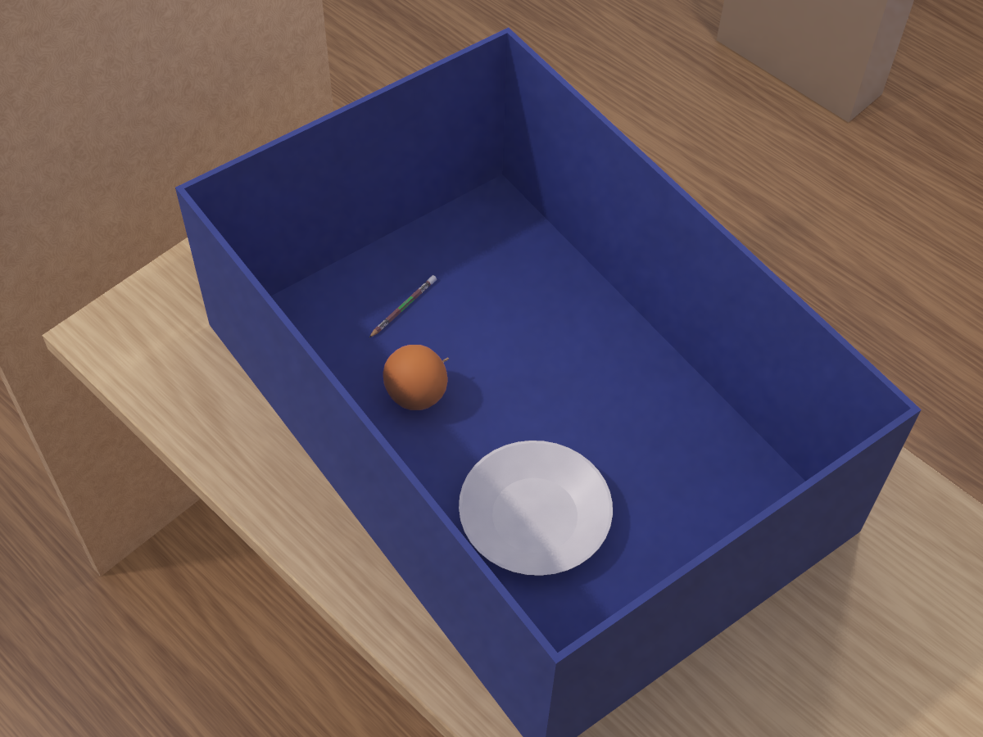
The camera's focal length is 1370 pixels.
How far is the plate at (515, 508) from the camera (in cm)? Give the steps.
True span ≈ 15.1 cm
Edge pixels: (459, 508), (612, 508)
Span in the image = 612 - 459 = 153 px
Depth = focal length · true span / span in the image = 1370 · 15.1 / 153 = 135.2 cm
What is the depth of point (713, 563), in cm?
111.7
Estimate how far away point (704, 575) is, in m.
1.124
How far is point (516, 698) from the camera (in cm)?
118.8
